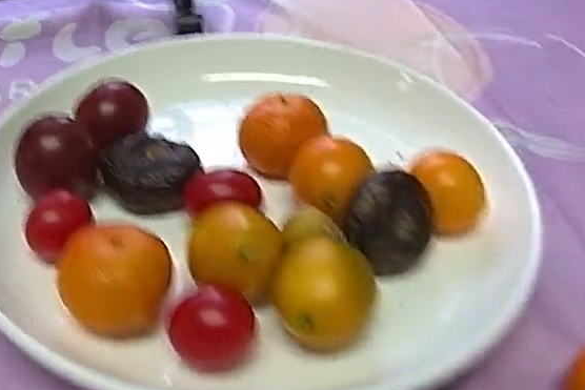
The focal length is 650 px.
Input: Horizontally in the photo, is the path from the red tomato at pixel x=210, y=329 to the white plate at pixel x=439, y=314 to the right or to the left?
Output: Right.
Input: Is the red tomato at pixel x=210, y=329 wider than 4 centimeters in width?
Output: No.
